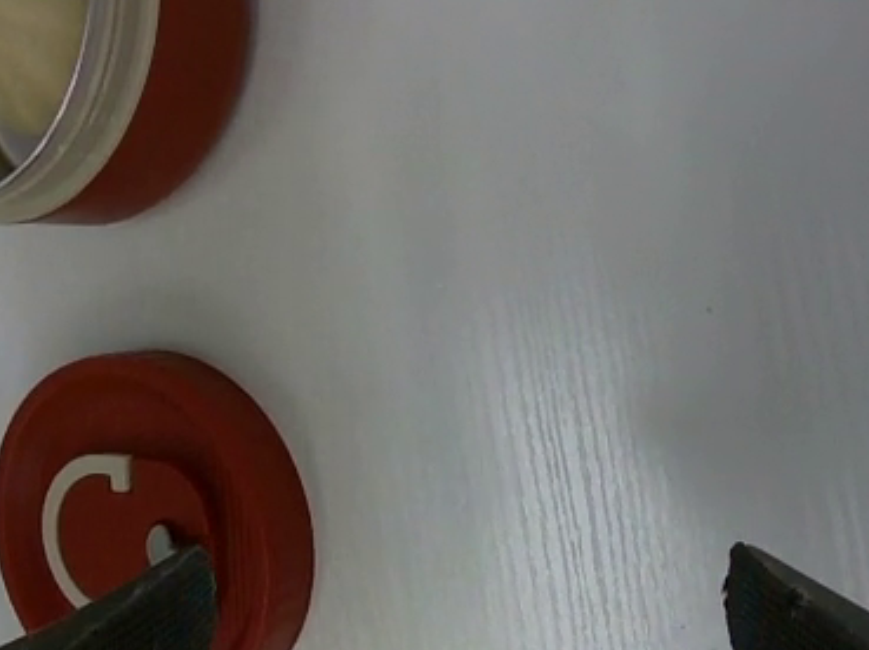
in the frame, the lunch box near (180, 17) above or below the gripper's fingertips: Above
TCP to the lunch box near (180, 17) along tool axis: 144 mm
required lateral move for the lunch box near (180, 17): Left
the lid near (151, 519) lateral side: Left
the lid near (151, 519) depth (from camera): 273 mm
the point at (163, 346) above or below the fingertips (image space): Above
